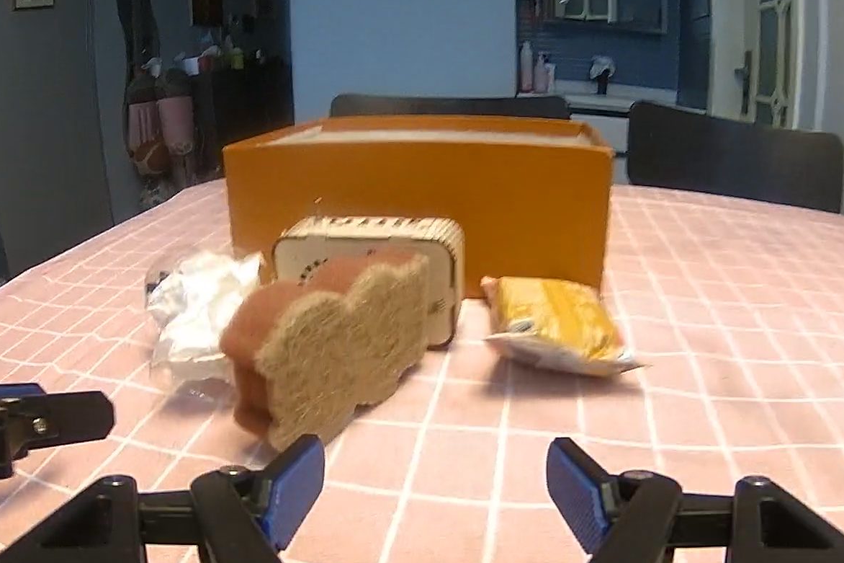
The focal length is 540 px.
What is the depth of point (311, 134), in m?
0.551
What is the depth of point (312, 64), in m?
2.031
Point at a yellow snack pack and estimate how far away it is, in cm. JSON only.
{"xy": [547, 324], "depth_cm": 29.7}
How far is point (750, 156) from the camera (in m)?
0.775
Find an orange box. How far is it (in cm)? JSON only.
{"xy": [523, 184], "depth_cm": 35.9}
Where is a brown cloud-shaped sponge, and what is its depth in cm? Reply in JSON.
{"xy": [323, 347], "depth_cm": 23.2}
